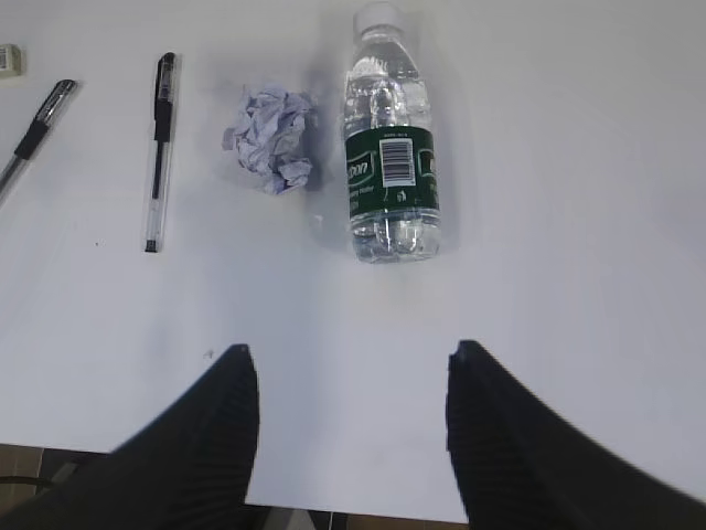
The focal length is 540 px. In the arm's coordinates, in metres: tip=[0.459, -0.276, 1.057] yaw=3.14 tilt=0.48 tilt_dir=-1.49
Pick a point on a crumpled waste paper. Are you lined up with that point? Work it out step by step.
Crumpled waste paper: at (270, 139)
Going straight down, the gripper lands at: (359, 297)
Offset right in the image ≈ -0.056 m
Offset up in the image ≈ 0.104 m
Image right, in the arm's axes = (cos(yaw), sin(yaw)) = (cos(3.14), sin(3.14)) = (-1.000, 0.002)
Image up, in the arm's axes = (-sin(yaw), cos(yaw)) = (-0.002, -1.000)
Move = offset right * image right + offset up * image up = -0.056 * (-1.000, 0.002) + 0.104 * (-0.002, -1.000) = (0.056, -0.104) m
Target = tip + move = (0.459, -0.276) + (0.056, -0.104) = (0.515, -0.380) m
Length of the move = sqrt(0.056^2 + (-0.104)^2) = 0.118 m
Lined up (within 0.02 m)? 0.118 >= 0.02, so no
